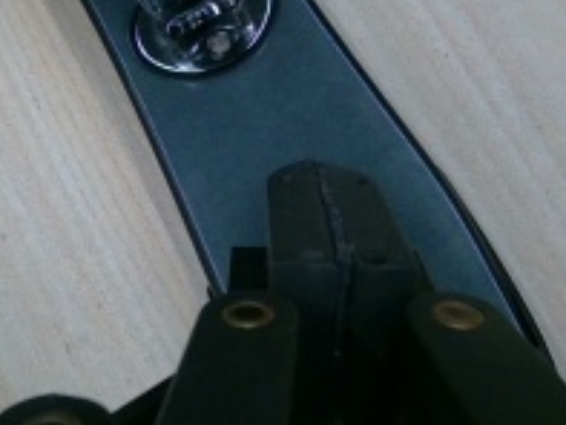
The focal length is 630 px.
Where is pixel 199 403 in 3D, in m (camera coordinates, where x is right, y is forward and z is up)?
(-0.008, 0.058, -0.017)

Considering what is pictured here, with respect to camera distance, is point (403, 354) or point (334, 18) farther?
point (334, 18)

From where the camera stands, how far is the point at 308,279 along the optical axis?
7.6 cm

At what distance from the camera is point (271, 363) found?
63mm

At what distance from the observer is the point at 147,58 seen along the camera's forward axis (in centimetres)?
11.8

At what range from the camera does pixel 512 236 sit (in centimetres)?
12.7

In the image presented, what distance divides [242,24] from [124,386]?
2.97 inches

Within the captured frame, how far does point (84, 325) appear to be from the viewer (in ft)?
0.420

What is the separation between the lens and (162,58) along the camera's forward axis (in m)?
0.118

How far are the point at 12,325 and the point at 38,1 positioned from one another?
0.234ft

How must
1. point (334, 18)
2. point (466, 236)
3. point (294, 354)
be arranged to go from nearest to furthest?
1. point (294, 354)
2. point (466, 236)
3. point (334, 18)

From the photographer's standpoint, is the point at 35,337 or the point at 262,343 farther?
the point at 35,337

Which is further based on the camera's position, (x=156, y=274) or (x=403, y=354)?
(x=156, y=274)

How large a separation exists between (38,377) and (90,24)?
76mm

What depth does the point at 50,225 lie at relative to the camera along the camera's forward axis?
130 millimetres

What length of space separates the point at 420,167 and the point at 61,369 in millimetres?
82

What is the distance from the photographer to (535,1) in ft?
0.430

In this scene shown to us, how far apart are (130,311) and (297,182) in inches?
2.00

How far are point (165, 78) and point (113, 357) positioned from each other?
0.057 m

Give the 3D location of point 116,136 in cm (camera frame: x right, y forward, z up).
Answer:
(-3.6, 13.2, 1.6)

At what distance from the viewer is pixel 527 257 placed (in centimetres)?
12.6

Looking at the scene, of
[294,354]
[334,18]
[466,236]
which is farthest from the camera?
[334,18]

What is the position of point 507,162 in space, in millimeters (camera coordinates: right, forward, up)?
(45, 128, 10)
